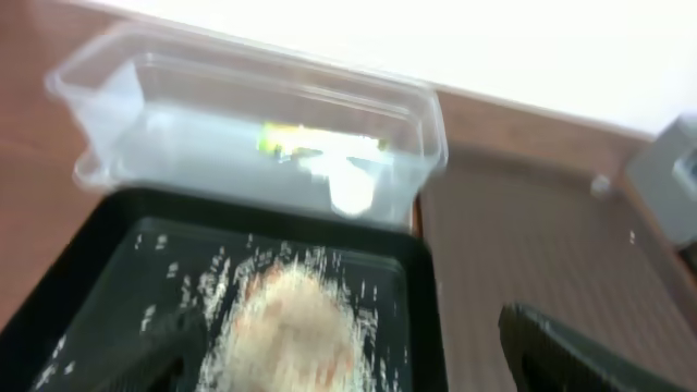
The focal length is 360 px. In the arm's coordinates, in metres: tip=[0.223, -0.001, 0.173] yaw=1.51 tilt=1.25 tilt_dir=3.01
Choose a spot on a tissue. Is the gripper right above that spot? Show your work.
Tissue: pixel (351, 197)
Where the gripper would land: below the picture
Gap right in the picture ≈ 0.030 m
Gap up in the picture ≈ 0.185 m
Picture right, in the arm's axes = (cos(yaw), sin(yaw)) = (cos(1.51), sin(1.51)) = (0.061, 0.998)
Picture up, in the arm's axes = (-sin(yaw), cos(yaw)) = (-0.998, 0.061)
Move = gap right × picture right + gap up × picture up = 0.030 × (0.061, 0.998) + 0.185 × (-0.998, 0.061) = (-0.183, 0.041) m
Goal = tip + move = (0.223, -0.001) + (-0.183, 0.041) = (0.040, 0.040) m
Length of the move = √((-0.183)² + 0.041²) = 0.188 m
Lined up (within 0.02 m)? 0.188 ≥ 0.02, so no
